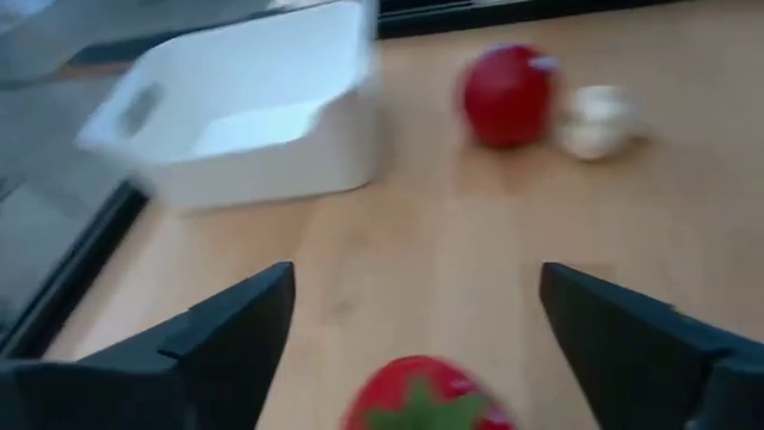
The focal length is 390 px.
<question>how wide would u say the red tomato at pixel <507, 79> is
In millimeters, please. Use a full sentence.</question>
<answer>Width-wise, the red tomato at pixel <507, 79> comes in at 59 mm.</answer>
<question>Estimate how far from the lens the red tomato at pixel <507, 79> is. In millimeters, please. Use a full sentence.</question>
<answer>The red tomato at pixel <507, 79> has a depth from the camera of 252 mm.</answer>
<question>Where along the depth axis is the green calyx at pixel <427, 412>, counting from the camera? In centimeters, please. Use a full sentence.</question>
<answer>The green calyx at pixel <427, 412> is at a depth of 12.4 cm.</answer>
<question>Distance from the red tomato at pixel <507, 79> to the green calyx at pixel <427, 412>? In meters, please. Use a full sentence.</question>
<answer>In the real scene, the green calyx at pixel <427, 412> and the red tomato at pixel <507, 79> are separated by 0.210 m, point to point.</answer>
